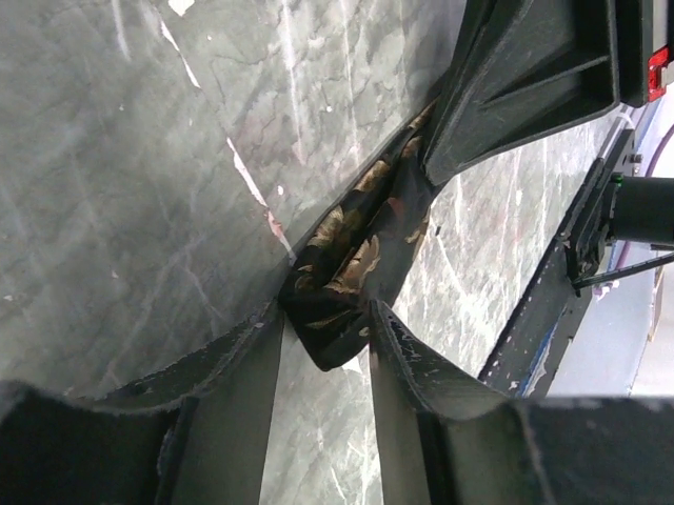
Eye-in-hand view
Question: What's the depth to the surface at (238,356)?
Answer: ~94 mm

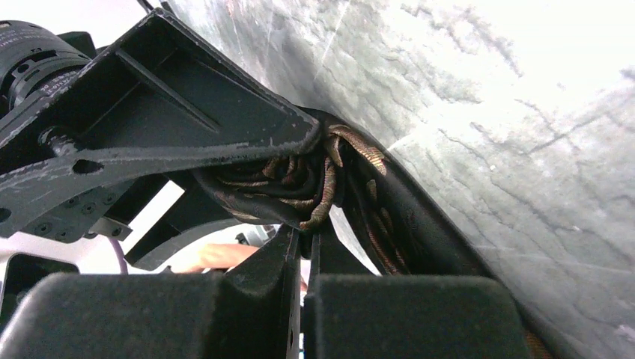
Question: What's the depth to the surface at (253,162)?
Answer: ~140 mm

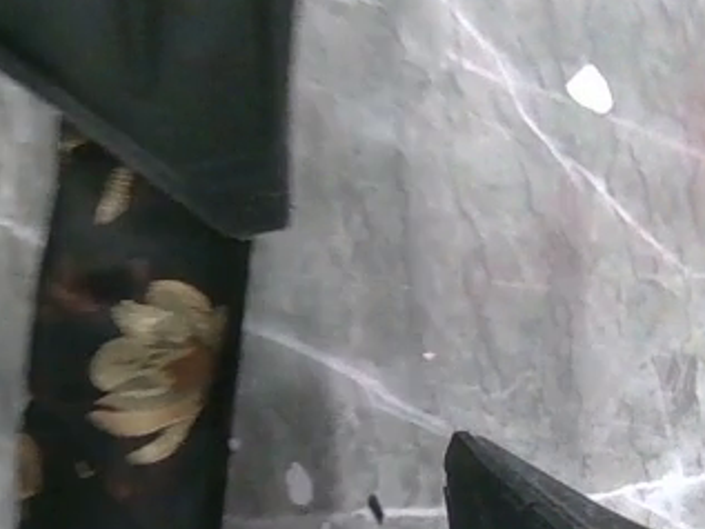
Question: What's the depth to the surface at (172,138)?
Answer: ~153 mm

